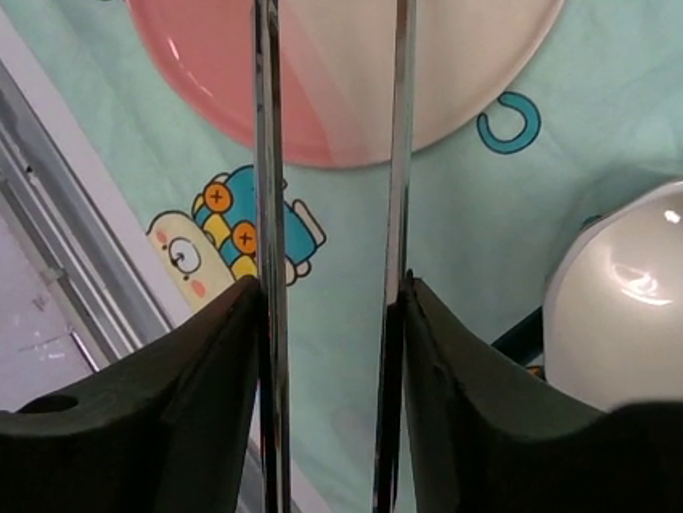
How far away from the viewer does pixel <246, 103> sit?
Pixel <246, 103> sits about 29.0 cm away.
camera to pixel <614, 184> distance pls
That's 25.4 cm.
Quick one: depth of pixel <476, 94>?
Around 25.5 cm.
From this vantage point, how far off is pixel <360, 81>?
27.2 cm.
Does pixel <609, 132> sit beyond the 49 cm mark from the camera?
No.
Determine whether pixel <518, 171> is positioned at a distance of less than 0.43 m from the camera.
Yes.
